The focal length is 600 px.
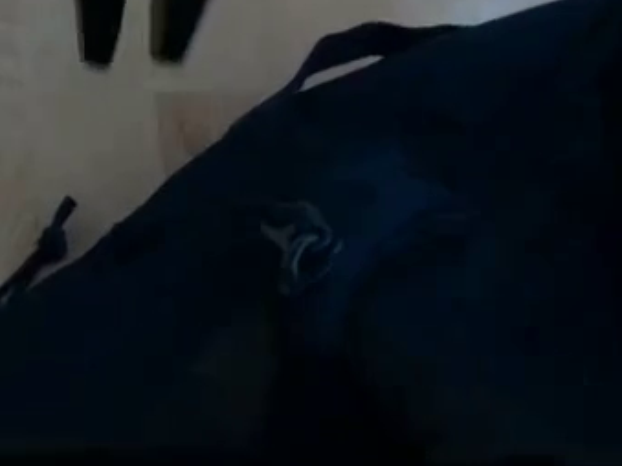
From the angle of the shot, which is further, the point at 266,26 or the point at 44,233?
the point at 266,26

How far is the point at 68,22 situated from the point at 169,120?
49mm

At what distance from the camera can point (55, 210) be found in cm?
17.7

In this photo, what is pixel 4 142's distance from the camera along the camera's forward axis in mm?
176

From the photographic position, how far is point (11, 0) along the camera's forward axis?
0.190 metres

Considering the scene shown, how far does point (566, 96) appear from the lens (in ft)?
0.575

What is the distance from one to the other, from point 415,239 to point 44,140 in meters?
0.118

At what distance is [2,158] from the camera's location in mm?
174

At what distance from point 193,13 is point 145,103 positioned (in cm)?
11.5

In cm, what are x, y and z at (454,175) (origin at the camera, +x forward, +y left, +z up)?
(16.6, -3.8, 1.6)

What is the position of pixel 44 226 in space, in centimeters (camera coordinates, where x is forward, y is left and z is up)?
(17.4, 8.2, 0.2)

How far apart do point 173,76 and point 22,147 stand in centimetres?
5.9

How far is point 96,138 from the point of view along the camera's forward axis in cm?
18.9

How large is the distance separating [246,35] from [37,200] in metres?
0.103

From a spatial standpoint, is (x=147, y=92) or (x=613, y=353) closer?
(x=613, y=353)

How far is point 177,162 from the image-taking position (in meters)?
0.200

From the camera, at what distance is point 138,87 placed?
20.1cm

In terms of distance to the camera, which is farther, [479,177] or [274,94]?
[274,94]

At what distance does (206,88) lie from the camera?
8.37 inches

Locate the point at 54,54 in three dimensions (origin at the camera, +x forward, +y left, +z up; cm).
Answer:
(19.1, 8.7, 6.1)
